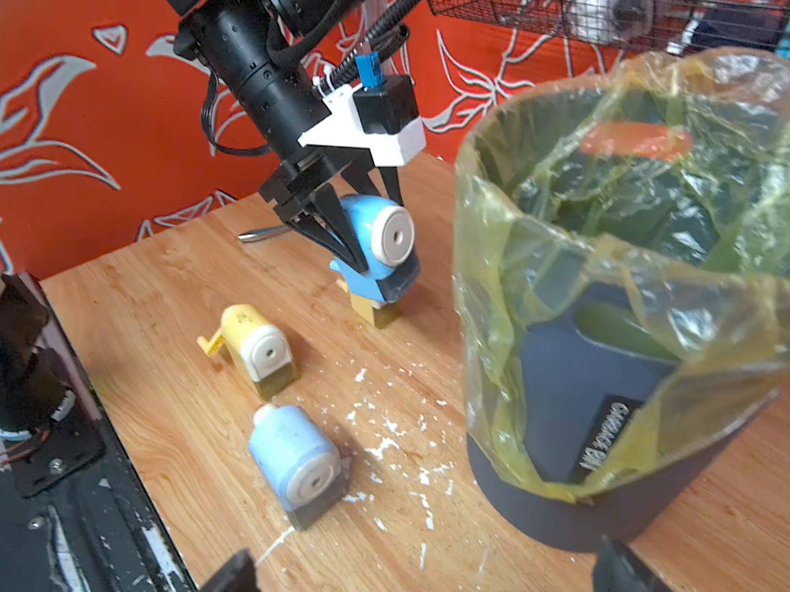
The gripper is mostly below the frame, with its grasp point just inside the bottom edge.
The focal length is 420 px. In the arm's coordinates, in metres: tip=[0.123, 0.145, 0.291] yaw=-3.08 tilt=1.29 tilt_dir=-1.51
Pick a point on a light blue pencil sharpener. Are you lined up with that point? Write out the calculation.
Light blue pencil sharpener: pixel (383, 223)
Going straight down, the gripper lands: below the image
Offset right in the image ≈ -0.038 m
Offset up in the image ≈ 0.271 m
Image right, in the arm's axes = (cos(yaw), sin(yaw)) = (cos(-3.08), sin(-3.08)) = (-0.998, -0.062)
Image up, in the arm's axes = (-sin(yaw), cos(yaw)) = (0.062, -0.998)
Move = offset right × image right + offset up × image up = -0.038 × (-0.998, -0.062) + 0.271 × (0.062, -0.998) = (0.055, -0.268) m
Goal = tip + move = (0.123, 0.145) + (0.055, -0.268) = (0.178, -0.123) m
Distance to move = √(0.055² + (-0.268)²) = 0.274 m
Lined up (within 0.02 m)? 0.274 ≥ 0.02, so no
